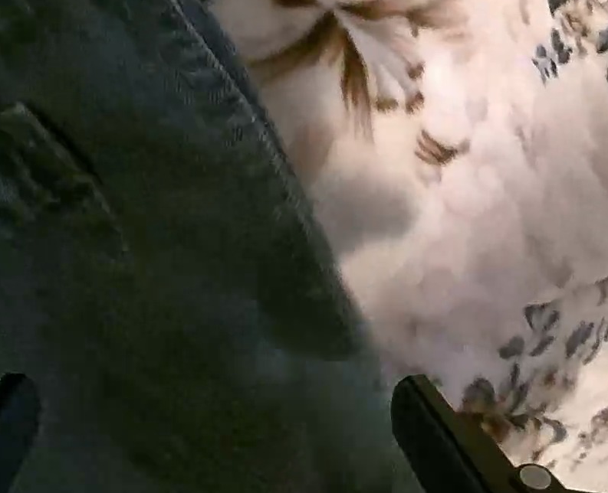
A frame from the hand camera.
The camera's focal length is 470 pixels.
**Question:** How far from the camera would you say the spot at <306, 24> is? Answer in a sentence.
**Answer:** It's 14.6 cm away.

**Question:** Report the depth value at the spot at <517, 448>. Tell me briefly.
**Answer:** Approximately 38.4 cm.

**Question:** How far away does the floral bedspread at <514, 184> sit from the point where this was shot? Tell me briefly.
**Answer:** Roughly 22.8 cm from the viewpoint.

